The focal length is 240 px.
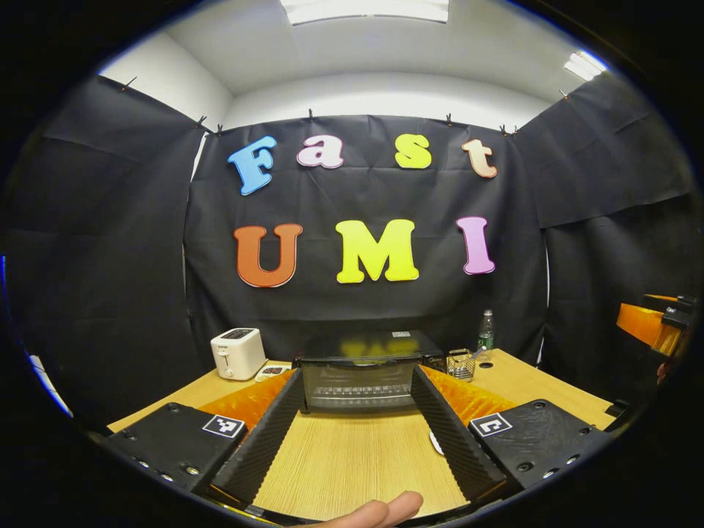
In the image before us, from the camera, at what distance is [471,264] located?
0.958 m

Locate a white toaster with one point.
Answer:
(237,352)

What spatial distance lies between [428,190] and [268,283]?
2.942 feet

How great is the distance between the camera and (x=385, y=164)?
42.32 inches

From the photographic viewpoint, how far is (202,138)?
1.007m

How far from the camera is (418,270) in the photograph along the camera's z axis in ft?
3.217

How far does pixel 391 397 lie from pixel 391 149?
1222 mm

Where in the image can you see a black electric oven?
(361, 372)

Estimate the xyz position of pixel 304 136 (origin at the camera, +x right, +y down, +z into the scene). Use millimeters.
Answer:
(-267, -801, 1097)

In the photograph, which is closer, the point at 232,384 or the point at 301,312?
the point at 232,384

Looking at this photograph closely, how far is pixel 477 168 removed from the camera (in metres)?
1.033

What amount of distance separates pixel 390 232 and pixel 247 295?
2.342 ft

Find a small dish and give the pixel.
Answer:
(272, 371)

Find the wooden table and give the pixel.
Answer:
(349,462)

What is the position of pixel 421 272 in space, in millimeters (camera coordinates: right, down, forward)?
(299, 40, 978)

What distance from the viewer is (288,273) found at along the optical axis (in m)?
0.991

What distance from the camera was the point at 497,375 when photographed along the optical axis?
569mm

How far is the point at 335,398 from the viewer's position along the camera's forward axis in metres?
0.485

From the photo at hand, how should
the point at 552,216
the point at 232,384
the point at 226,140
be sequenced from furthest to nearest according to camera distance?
1. the point at 226,140
2. the point at 552,216
3. the point at 232,384

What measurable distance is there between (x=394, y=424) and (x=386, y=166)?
1182mm
